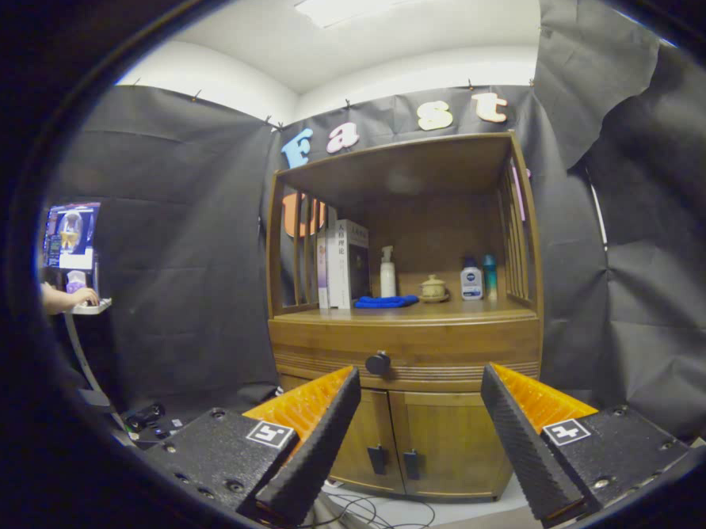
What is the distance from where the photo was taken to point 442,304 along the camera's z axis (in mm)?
619

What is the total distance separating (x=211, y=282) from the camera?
1.183 m

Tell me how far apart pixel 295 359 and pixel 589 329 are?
0.995 metres

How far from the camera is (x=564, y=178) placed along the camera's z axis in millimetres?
758

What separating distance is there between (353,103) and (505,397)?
2.016 m

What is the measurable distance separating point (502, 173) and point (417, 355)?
525 mm

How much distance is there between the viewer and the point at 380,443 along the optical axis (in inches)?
16.26

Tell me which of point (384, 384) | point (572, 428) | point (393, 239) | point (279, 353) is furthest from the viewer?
point (393, 239)

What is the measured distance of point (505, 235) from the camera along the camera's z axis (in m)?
0.594

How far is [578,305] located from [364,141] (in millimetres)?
1434

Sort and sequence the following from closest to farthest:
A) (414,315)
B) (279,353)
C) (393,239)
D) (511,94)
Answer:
(414,315) → (279,353) → (393,239) → (511,94)

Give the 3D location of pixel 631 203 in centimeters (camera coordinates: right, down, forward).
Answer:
(88.4, -25.4, 42.1)

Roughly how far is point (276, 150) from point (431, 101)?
110.2 centimetres

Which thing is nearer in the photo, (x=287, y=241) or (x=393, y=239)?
(x=393, y=239)

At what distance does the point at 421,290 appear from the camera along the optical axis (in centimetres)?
69.3

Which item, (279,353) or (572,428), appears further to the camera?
(279,353)

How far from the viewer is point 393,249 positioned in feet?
2.649

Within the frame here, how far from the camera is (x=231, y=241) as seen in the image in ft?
4.289

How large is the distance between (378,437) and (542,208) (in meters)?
1.121

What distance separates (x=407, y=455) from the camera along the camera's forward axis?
0.374 meters

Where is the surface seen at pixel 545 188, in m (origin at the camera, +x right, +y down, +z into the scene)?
(0.810, -0.402, 0.831)

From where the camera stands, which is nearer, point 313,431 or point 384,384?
point 313,431

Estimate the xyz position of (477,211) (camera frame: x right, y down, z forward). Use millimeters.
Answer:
(370, -189, 695)
